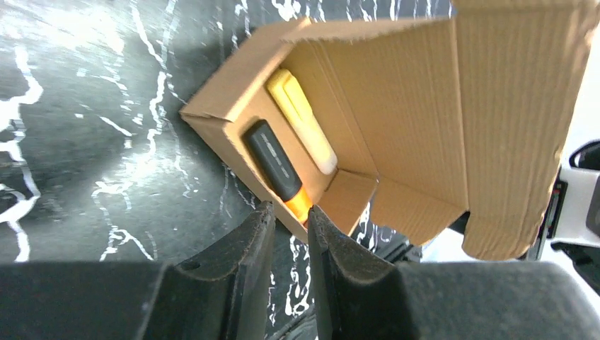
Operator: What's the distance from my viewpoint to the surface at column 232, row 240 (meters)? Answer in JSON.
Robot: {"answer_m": 0.095}
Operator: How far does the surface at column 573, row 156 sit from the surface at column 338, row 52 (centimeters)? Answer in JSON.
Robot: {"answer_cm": 26.2}
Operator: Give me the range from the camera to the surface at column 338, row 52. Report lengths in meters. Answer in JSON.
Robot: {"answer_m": 0.195}
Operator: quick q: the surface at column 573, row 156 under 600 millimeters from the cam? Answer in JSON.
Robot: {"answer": true}
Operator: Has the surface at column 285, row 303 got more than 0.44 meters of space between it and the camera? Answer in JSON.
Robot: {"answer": false}
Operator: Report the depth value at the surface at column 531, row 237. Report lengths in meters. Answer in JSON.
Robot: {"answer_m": 0.224}
